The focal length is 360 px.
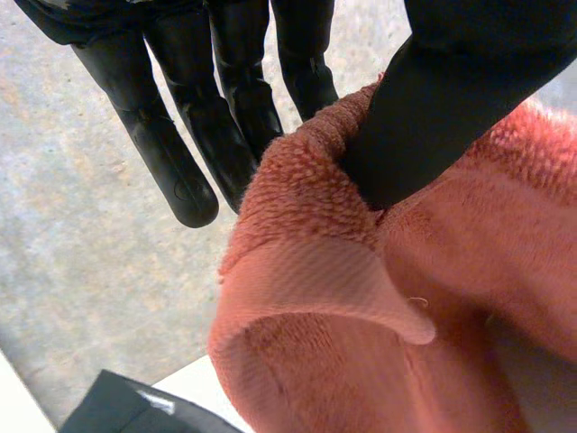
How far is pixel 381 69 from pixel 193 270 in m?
0.602

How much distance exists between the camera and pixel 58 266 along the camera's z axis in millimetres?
646

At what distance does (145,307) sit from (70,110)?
1.281ft

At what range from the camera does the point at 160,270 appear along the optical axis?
695 millimetres

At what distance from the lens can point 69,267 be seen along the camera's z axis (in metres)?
0.651

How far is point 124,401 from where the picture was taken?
477 mm

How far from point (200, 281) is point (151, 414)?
28.3 centimetres

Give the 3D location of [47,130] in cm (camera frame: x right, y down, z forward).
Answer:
(-43.2, -15.9, 62.6)

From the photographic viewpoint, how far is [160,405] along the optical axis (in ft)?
1.614

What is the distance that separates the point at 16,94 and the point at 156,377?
0.582 metres

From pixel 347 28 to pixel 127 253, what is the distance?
656 mm

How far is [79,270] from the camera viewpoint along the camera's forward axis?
0.656m

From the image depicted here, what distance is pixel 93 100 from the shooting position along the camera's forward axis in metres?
0.642

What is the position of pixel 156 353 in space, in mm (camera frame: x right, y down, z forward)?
(-266, 267, 704)

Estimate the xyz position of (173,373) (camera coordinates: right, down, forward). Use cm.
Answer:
(-23.4, 31.2, 71.1)

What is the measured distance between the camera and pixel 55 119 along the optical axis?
628mm

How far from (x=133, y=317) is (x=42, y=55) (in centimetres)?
50.1

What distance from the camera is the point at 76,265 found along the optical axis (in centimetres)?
65.4
